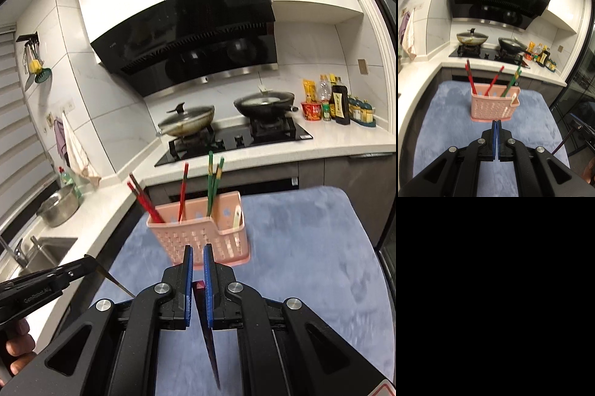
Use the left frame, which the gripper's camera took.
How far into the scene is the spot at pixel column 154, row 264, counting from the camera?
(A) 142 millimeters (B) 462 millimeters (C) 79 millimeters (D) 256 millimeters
B
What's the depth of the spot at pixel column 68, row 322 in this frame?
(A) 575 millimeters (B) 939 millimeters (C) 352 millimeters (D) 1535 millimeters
C
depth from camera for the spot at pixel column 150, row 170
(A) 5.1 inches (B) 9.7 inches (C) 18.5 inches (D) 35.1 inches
D
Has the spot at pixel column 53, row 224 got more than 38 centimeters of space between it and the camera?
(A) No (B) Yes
B
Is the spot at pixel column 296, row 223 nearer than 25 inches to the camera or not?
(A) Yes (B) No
A
